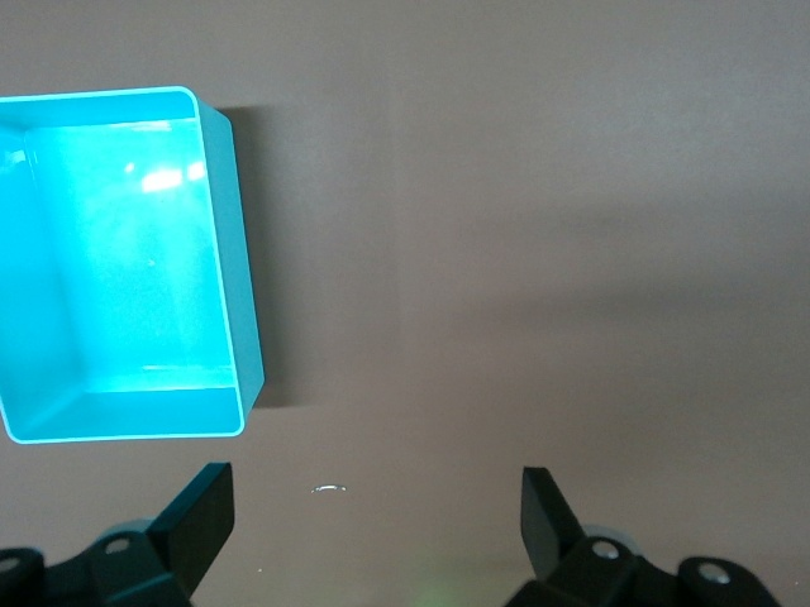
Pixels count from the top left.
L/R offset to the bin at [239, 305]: Left: 165 mm.
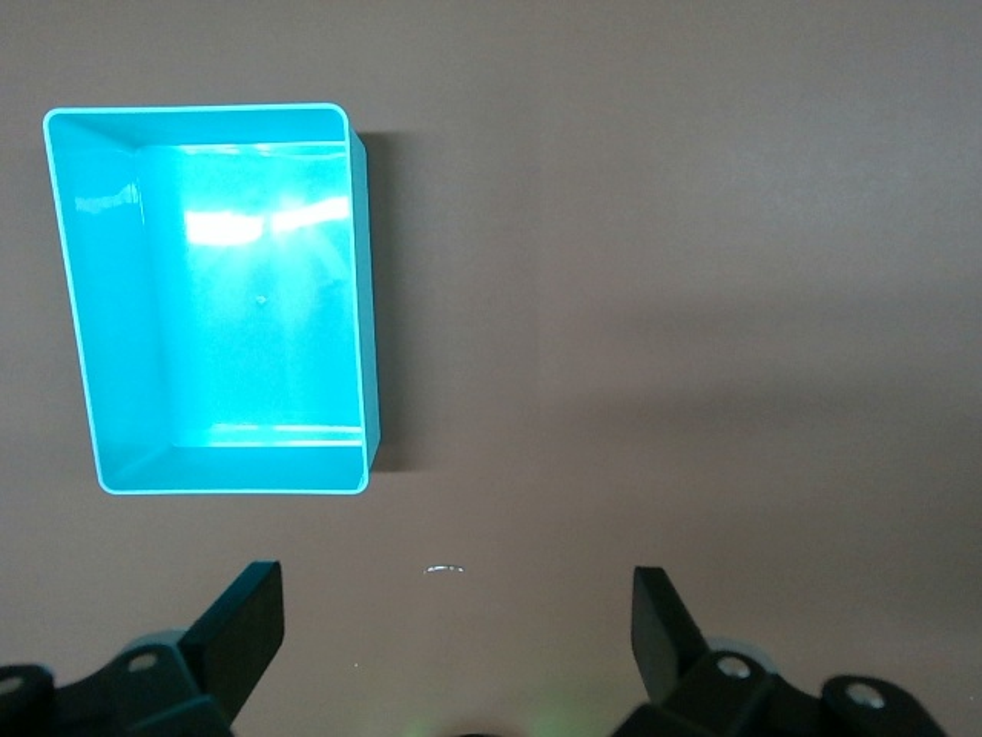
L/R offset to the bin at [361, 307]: Left: 107 mm.
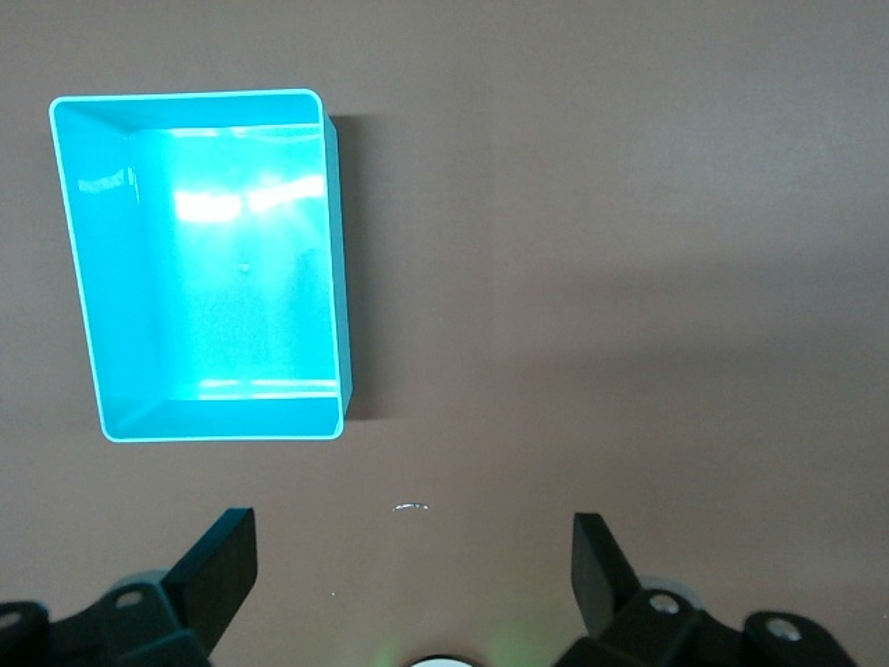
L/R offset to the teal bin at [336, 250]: Left: 101 mm.
